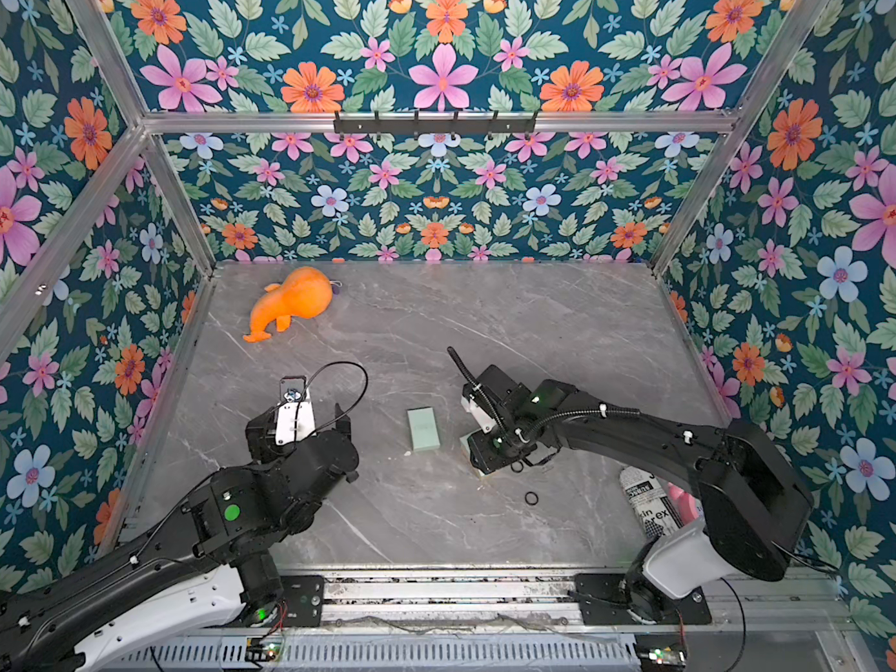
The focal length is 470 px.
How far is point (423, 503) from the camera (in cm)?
85.8
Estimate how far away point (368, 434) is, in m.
0.936
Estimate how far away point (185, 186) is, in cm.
108.6
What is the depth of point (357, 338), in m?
1.089
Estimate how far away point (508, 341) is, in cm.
107.9
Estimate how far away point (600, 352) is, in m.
1.061
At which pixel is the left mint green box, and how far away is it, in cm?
(422, 425), 92.0 cm
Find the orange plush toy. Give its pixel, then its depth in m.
(305, 293), 1.082 m
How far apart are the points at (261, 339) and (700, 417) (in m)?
0.950
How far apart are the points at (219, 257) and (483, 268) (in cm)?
69.8
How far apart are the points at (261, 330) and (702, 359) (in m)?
1.022
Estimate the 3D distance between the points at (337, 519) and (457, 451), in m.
0.253
